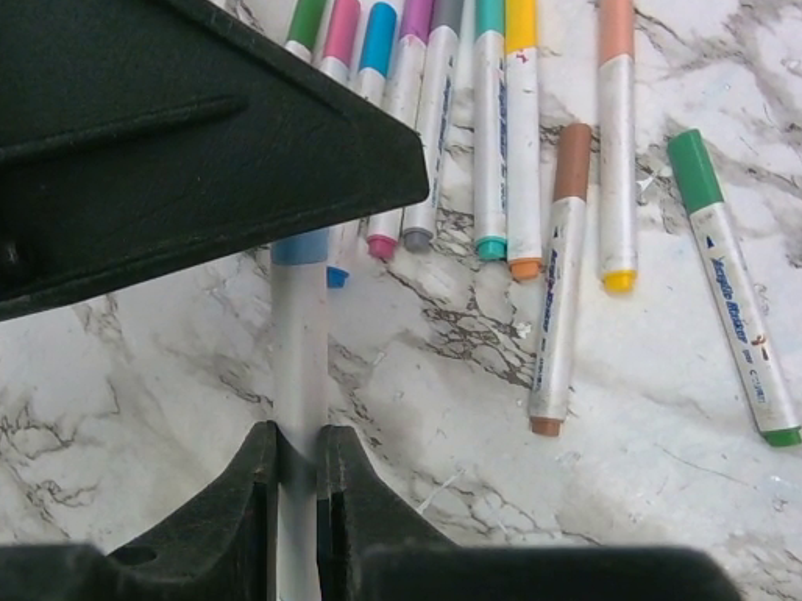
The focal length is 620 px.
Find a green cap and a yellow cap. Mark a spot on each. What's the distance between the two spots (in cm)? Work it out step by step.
Green cap: at (698, 184), depth ≈ 23.0 cm
Yellow cap: at (618, 280), depth ≈ 23.4 cm
Gap in the image plane ≈ 4.6 cm
Depth gap = 23.4 - 23.0 = 0.4 cm
Total distance = sqrt(gap in the image plane^2 + depth gap^2) = sqrt(4.6^2 + 0.4^2) = 4.6 cm
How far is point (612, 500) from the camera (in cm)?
23.5
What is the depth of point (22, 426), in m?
0.284
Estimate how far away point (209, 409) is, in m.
0.268
